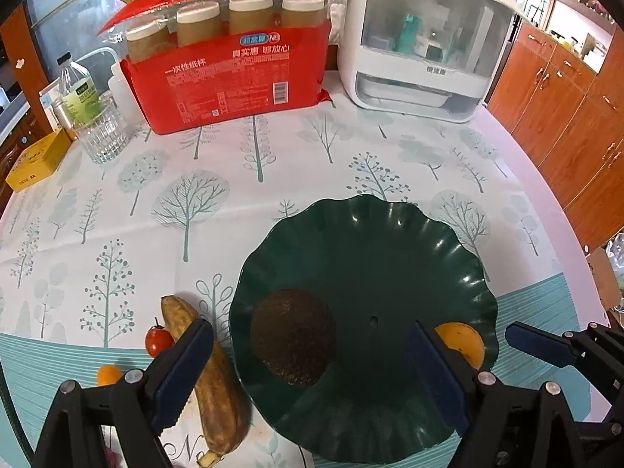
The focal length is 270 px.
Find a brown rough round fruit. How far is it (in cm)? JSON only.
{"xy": [293, 324], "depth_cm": 16.8}
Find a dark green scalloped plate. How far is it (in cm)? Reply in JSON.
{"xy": [386, 266], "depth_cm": 24.2}
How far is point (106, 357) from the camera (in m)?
0.19
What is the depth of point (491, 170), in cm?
33.3
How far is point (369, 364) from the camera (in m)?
0.20
